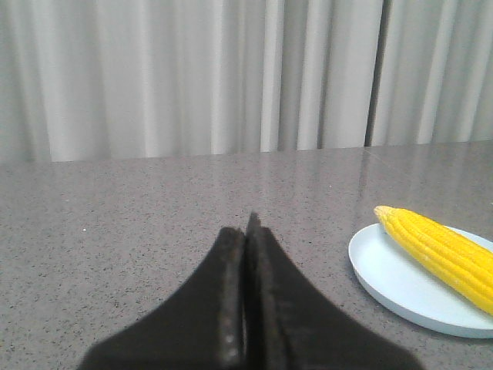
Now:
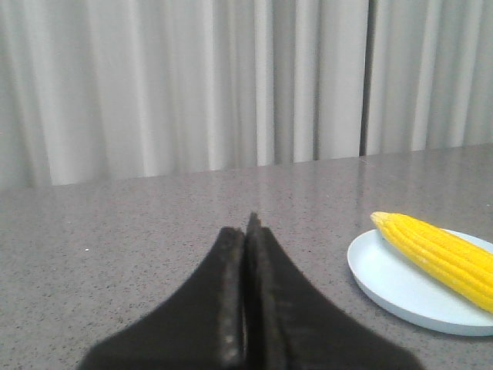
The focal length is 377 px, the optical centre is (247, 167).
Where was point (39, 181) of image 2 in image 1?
[39, 157]
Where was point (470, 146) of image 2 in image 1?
[477, 142]
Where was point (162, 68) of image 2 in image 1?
[167, 46]
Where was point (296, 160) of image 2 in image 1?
[299, 148]
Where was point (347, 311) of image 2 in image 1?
[346, 307]
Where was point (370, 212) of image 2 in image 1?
[372, 205]
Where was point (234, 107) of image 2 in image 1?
[239, 91]
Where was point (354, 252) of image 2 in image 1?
[355, 246]
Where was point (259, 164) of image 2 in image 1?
[262, 150]
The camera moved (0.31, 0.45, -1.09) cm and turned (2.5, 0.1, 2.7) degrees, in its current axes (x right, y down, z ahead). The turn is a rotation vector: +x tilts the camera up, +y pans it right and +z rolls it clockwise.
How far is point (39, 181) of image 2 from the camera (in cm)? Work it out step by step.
Match in image 1: (39, 157)
Lens distortion: small
Without the rotation = (39, 157) rotated by (-2.5, -0.1, -2.7) degrees = (38, 183)
Disparity in y = 183 - 181 = 2 px, too small to triangulate
Depth by eye ≈ 75.7 cm
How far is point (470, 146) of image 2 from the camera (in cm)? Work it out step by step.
Match in image 1: (477, 142)
Lens distortion: small
Without the rotation = (477, 142) rotated by (-2.5, -0.1, -2.7) degrees = (474, 148)
Disparity in x = 474 - 470 = 4 px, too small to triangulate
Depth by eye ≈ 89.3 cm
